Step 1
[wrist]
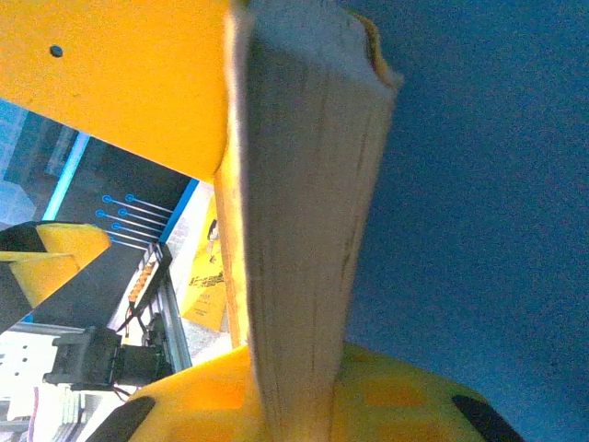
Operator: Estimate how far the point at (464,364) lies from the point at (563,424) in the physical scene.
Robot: 2.6 cm.
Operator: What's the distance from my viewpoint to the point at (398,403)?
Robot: 6.4 cm.
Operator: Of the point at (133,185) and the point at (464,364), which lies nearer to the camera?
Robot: The point at (464,364).
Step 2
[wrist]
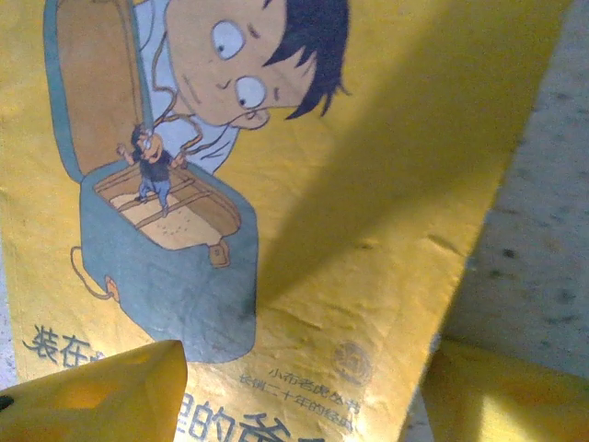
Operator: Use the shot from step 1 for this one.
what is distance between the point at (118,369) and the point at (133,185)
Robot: 36.8 cm.
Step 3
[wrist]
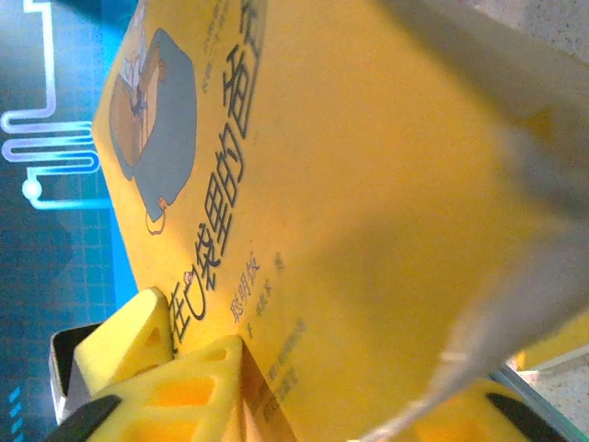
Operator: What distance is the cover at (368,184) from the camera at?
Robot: 5.7 cm.
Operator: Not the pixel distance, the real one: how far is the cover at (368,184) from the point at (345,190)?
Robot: 0.5 cm.
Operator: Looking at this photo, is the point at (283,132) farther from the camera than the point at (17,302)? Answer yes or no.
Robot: No.
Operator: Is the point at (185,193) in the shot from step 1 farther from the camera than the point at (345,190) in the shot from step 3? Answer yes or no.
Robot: Yes.
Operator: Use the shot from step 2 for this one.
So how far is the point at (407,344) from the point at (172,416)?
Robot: 5.7 cm.
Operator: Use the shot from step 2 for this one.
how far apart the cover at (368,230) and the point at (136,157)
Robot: 6.2 cm.
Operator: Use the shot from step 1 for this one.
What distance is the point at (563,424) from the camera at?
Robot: 9.0 cm.
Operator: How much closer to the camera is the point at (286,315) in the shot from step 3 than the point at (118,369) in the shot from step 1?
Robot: 45.4 cm.
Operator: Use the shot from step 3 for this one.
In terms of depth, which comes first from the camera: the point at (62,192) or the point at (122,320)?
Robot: The point at (122,320).
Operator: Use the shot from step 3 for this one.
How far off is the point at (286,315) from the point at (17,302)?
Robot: 84.0 cm.
